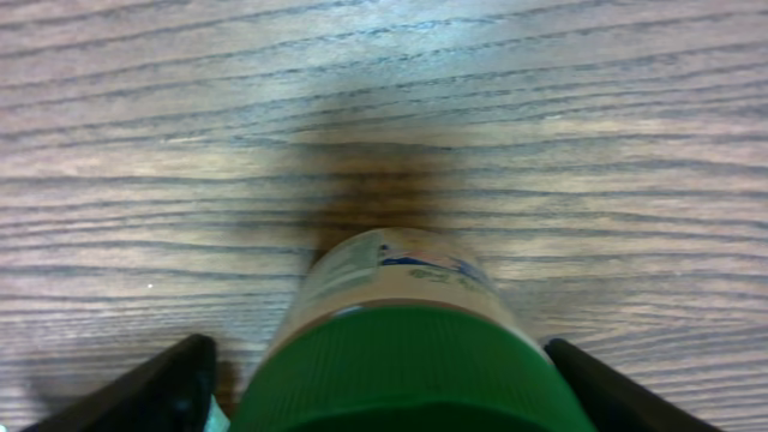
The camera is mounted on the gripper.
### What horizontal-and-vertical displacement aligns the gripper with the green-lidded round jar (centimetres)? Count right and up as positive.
0.4, 2.5

